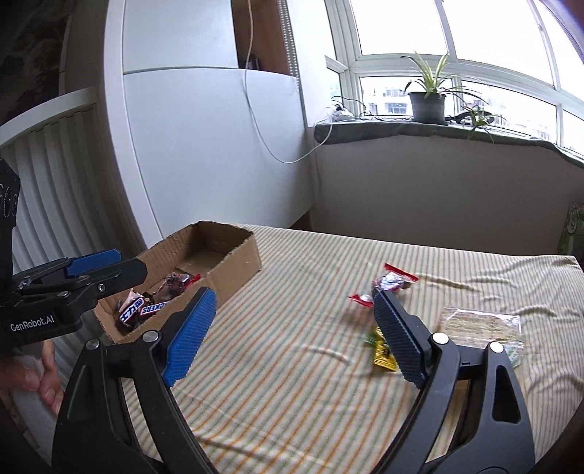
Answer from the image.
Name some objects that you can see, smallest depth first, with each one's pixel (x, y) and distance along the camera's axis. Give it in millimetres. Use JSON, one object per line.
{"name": "yellow candy wrapper", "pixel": [383, 357], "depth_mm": 176}
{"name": "clear plastic food package", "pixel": [394, 279], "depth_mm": 248}
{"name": "brown cardboard box", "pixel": [226, 257], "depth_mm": 277}
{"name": "green spider plant", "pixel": [431, 81], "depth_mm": 521}
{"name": "black plant pot", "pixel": [430, 109], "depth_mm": 562}

